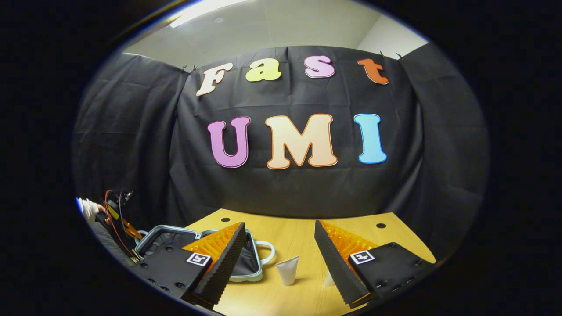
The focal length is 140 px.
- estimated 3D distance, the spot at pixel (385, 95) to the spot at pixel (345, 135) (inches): 18.7
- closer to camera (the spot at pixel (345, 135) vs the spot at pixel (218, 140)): spot at pixel (345, 135)
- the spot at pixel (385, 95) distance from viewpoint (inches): 24.5
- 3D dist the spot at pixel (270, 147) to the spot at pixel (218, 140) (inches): 13.1
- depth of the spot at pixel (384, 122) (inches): 24.9
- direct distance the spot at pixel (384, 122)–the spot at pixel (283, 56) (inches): 34.4
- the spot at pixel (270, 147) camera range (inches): 30.2
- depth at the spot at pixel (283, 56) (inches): 30.3
